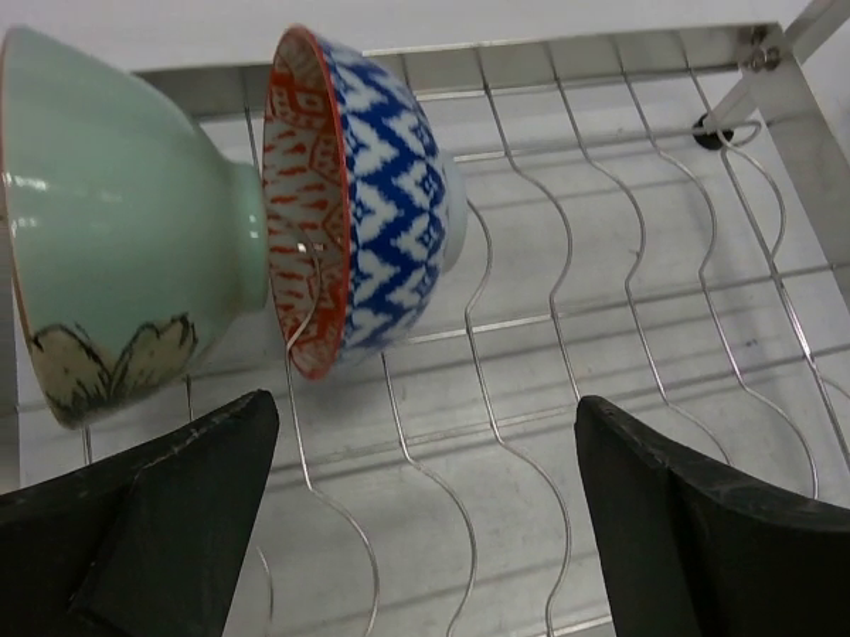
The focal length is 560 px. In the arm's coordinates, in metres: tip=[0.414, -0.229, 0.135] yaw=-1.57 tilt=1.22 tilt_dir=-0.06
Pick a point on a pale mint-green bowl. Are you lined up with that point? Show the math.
Pale mint-green bowl: pixel (133, 222)
Where the gripper would land if lowered straight down: (392, 462)
Offset right in the picture ≈ -0.076 m
Offset up in the picture ≈ 0.042 m
Picture right, in the arm's axes = (cos(yaw), sin(yaw)) = (cos(-1.57), sin(-1.57)) = (0.001, -1.000)
Picture up, in the arm's axes = (-sin(yaw), cos(yaw)) = (1.000, 0.001)
Move = offset right · picture right + offset up · picture up = -0.076 · (0.001, -1.000) + 0.042 · (1.000, 0.001) = (0.042, 0.076) m
Target = tip + move = (0.414, -0.229) + (0.042, 0.076) = (0.456, -0.153) m
Distance to move = √(0.042² + 0.076²) = 0.087 m
Lined up (within 0.02 m)? 0.087 ≥ 0.02, so no
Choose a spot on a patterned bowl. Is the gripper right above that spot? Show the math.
Patterned bowl: pixel (363, 191)
Where the gripper would land if lowered straight down: (392, 462)
Offset right in the picture ≈ -0.019 m
Offset up in the picture ≈ 0.052 m
Picture right, in the arm's axes = (cos(yaw), sin(yaw)) = (cos(-1.57), sin(-1.57)) = (0.001, -1.000)
Picture up, in the arm's axes = (-sin(yaw), cos(yaw)) = (1.000, 0.001)
Move = offset right · picture right + offset up · picture up = -0.019 · (0.001, -1.000) + 0.052 · (1.000, 0.001) = (0.052, 0.019) m
Target = tip + move = (0.414, -0.229) + (0.052, 0.019) = (0.466, -0.210) m
Distance to move = √(0.052² + 0.019²) = 0.055 m
Lined up (within 0.02 m)? 0.055 ≥ 0.02, so no
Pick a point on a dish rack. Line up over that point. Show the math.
Dish rack: pixel (716, 290)
Where the gripper would land if lowered straight down: (392, 462)
Offset right in the picture ≈ 0.178 m
Offset up in the picture ≈ 0.098 m
Picture right, in the arm's axes = (cos(yaw), sin(yaw)) = (cos(-1.57), sin(-1.57)) = (0.001, -1.000)
Picture up, in the arm's axes = (-sin(yaw), cos(yaw)) = (1.000, 0.001)
Move = offset right · picture right + offset up · picture up = 0.178 · (0.001, -1.000) + 0.098 · (1.000, 0.001) = (0.098, -0.178) m
Target = tip + move = (0.414, -0.229) + (0.098, -0.178) = (0.512, -0.407) m
Distance to move = √(0.098² + (-0.178)²) = 0.203 m
Lined up before moving (within 0.02 m)? 0.203 ≥ 0.02, so no
